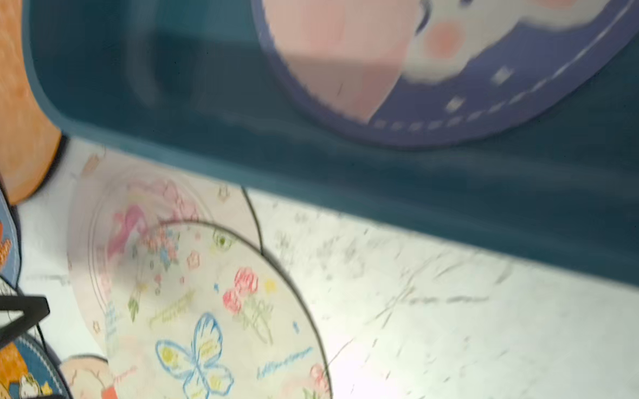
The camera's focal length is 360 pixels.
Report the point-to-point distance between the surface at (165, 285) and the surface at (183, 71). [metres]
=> 0.135 m
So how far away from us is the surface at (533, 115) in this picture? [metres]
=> 0.170 m
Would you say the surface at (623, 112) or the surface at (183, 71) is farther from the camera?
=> The surface at (183, 71)
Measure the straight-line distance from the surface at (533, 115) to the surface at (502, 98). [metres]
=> 0.013 m
